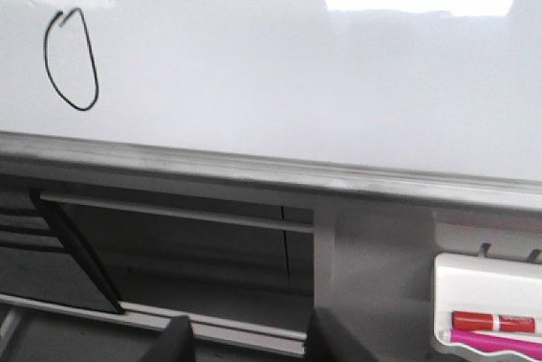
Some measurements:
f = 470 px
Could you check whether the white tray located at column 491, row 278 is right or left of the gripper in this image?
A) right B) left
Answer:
A
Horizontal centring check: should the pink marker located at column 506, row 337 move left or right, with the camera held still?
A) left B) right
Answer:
A
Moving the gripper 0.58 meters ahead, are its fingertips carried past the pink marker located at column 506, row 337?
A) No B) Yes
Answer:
B
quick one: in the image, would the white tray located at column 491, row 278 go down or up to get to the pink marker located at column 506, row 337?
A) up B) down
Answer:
B
